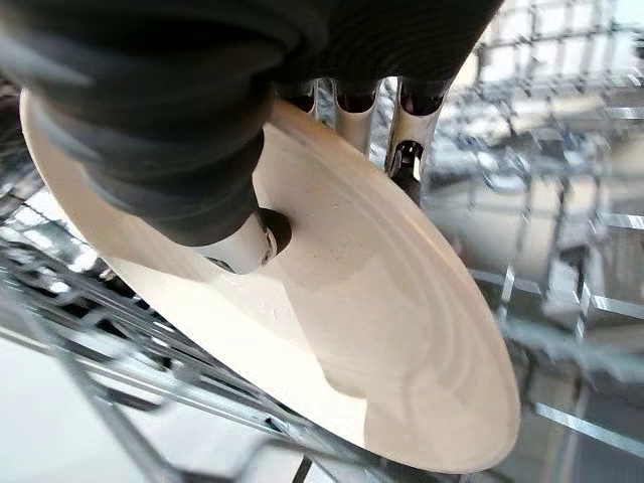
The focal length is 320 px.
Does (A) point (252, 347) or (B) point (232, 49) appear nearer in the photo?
(B) point (232, 49)

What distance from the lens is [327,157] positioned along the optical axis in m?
0.070

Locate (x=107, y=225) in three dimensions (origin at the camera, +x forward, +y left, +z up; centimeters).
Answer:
(17.3, 10.8, 1.7)

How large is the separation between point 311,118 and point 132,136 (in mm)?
37

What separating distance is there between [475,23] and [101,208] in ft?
0.566

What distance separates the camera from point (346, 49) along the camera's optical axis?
6.2 centimetres

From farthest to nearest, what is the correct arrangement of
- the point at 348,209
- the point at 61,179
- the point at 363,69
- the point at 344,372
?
the point at 344,372 → the point at 61,179 → the point at 348,209 → the point at 363,69

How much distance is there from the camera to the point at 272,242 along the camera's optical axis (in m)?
0.117

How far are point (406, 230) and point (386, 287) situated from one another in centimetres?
6.2

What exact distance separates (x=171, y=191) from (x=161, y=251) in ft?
0.479

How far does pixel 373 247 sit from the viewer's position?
0.382ft

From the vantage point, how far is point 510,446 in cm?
11.6

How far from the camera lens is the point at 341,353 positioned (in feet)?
0.624

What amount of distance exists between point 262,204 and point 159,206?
0.078 meters

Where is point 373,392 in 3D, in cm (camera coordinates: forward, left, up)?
(18.4, -3.9, -7.8)

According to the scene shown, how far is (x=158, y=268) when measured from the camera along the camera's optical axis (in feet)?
0.670

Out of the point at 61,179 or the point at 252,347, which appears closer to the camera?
the point at 61,179

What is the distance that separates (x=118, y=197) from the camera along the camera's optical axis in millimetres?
61

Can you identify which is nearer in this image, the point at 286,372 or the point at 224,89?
the point at 224,89

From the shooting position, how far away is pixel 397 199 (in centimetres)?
7.1

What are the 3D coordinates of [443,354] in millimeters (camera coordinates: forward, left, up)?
(132, -57, -40)

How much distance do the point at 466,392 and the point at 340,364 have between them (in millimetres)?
80

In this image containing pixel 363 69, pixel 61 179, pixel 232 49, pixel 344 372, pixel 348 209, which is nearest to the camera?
pixel 232 49
